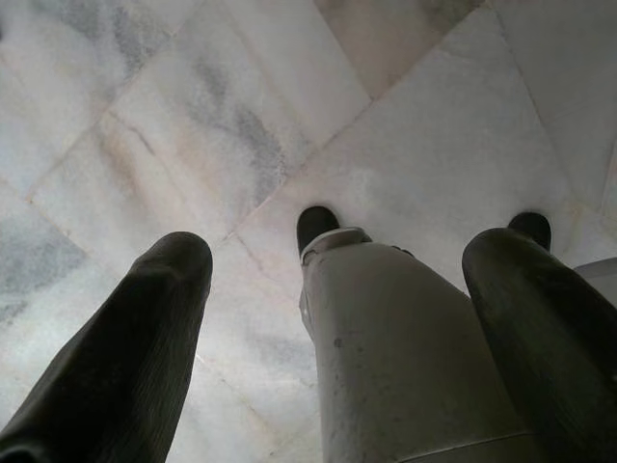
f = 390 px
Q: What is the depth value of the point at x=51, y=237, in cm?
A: The distance from the camera to the point at x=51, y=237 is 60.6 cm.
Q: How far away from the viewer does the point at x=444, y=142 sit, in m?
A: In camera coordinates, the point at x=444, y=142 has a depth of 0.577 m.
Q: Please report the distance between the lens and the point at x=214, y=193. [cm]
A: The camera sees the point at x=214, y=193 at a depth of 59.2 cm.
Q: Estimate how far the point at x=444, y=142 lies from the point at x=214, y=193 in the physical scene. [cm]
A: The point at x=214, y=193 and the point at x=444, y=142 are 35.9 cm apart.
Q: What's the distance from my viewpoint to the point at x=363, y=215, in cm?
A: The distance from the camera to the point at x=363, y=215 is 59.1 cm.
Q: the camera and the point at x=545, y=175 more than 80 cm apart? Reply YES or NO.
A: NO
